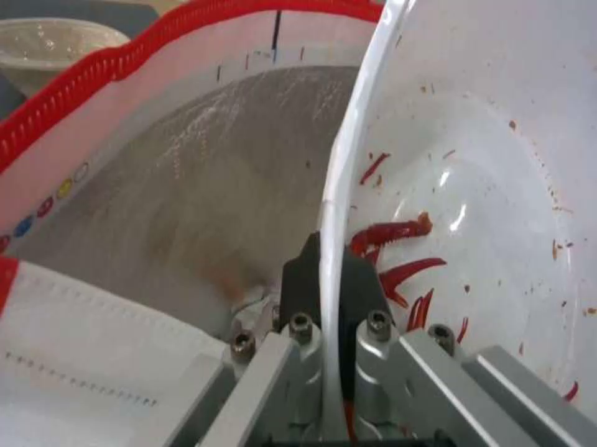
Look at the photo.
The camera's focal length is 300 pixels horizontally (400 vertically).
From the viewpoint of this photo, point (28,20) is 492 mm away.
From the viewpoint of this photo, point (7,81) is 483 mm away.
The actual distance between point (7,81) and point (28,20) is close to 83 mm.
